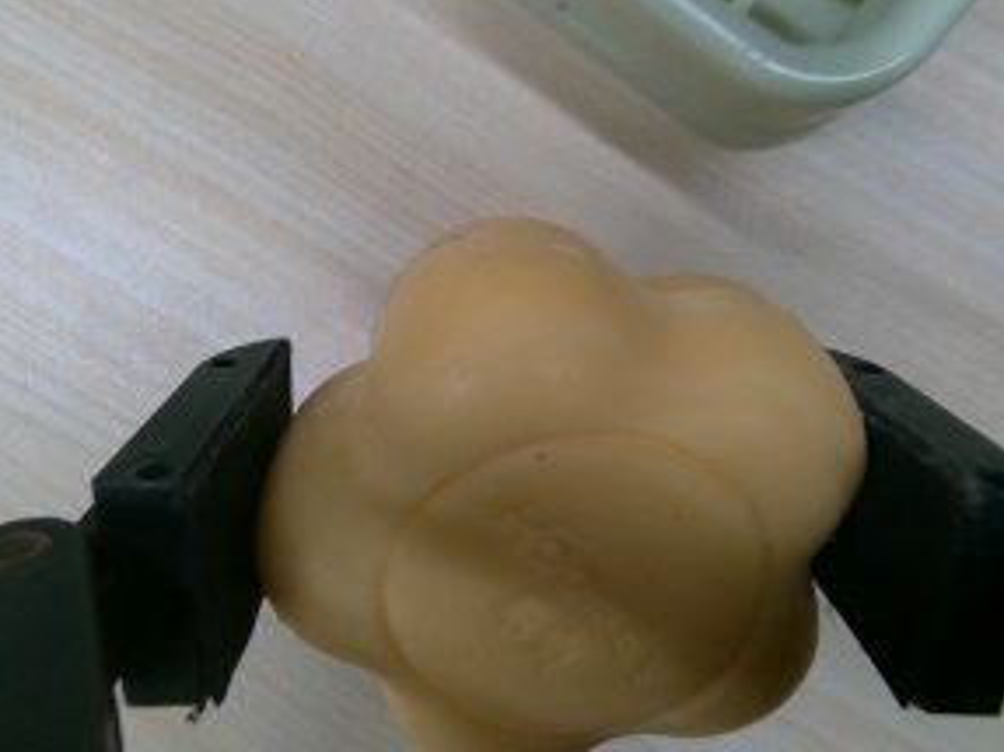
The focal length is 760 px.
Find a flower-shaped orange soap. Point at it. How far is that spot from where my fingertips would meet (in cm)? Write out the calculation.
Where the fingertips would meet: at (516, 390), depth ≈ 11.2 cm
Flower-shaped orange soap: at (564, 480), depth ≈ 6.8 cm
Forward = object depth − fingertip depth = 6.8 − 11.2 = -4.4 cm
Right of the fingertips ≈ 0.1 cm
Down from the fingertips ≈ 0.5 cm
Distance = √(forward² + right² + down²) = √((-4.4)² + 0.1² + 0.5²) = 4.4 cm
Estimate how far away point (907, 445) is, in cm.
7.3
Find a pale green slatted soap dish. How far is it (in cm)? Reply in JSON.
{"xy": [739, 50], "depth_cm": 10.6}
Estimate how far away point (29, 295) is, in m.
0.15
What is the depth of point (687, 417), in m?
0.07
